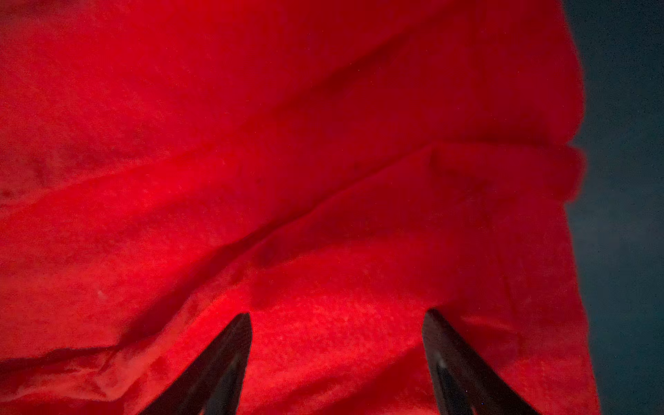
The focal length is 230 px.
### What's the camera depth reading for the point at (282, 30)? Reply in plain English.
Estimated at 0.068m.

### What depth does the camera see the point at (87, 360) at? Reply in plain English.
Around 0.127m.

### What's the distance from my viewpoint to the point at (514, 22)? Reply in plain English.
0.061m.

### How far back from the lens is the point at (481, 283)? Reply in plain English.
Maybe 0.086m.

### Measure how far the point at (488, 367) and the point at (87, 360) are from each other. Reply in plain English.
That's roughly 0.192m.

### Find which of the point at (545, 365) and the point at (488, 367) lies farther from the camera. Reply in plain English.
The point at (545, 365) is deeper.

### What's the camera depth reading for the point at (364, 75)? Reply in plain English.
Maybe 0.070m.

### How far off is the point at (282, 30) from the point at (514, 22)? Reply in plain English.
Around 0.063m.

